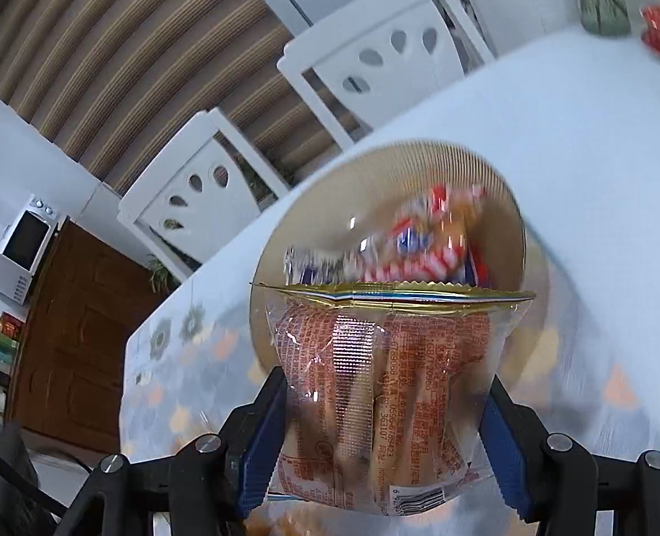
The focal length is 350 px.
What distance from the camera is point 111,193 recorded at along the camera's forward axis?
1635mm

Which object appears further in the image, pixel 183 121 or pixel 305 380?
pixel 183 121

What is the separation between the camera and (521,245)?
0.212 meters

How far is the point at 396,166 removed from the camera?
13.45 inches

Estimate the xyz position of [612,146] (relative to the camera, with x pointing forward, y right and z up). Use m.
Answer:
(0.271, 0.299, 0.139)

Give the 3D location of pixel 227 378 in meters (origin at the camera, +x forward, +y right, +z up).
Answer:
(0.426, -0.137, -0.141)

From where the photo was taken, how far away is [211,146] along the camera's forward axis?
0.673 m

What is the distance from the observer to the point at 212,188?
727 millimetres

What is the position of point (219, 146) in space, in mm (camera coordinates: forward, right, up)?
(676, -235, 251)

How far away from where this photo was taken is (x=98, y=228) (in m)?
1.698

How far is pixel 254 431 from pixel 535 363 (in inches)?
9.09

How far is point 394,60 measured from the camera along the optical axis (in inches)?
22.19

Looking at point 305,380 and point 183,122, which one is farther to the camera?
point 183,122

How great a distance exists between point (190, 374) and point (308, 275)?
0.276 metres

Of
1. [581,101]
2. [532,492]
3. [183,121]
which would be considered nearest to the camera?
[532,492]

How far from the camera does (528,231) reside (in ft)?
0.941

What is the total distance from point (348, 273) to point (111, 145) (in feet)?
5.791

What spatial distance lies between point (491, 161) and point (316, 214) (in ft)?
0.684

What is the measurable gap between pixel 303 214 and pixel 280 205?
0.198 m

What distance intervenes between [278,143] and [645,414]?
183.3 centimetres

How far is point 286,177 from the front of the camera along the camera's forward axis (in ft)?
5.771

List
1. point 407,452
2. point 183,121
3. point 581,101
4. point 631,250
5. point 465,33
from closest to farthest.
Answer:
point 407,452, point 631,250, point 581,101, point 465,33, point 183,121

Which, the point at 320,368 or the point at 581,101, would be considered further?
the point at 581,101
